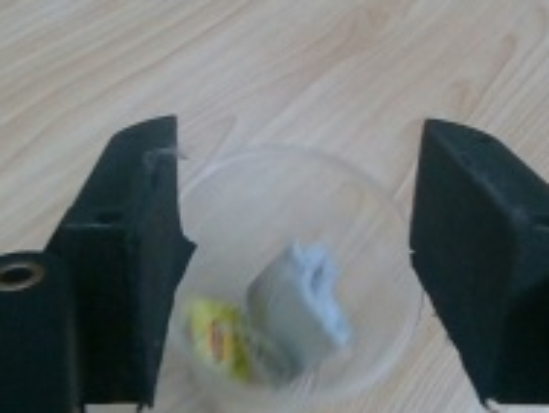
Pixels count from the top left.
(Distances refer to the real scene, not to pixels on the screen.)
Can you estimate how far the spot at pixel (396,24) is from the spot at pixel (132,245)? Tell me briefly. Looks like 11.6 in.
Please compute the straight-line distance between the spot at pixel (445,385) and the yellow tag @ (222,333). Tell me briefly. The distance is about 3.5 in.
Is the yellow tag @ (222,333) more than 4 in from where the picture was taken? Yes
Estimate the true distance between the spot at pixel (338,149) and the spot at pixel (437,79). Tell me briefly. Around 2.8 in.
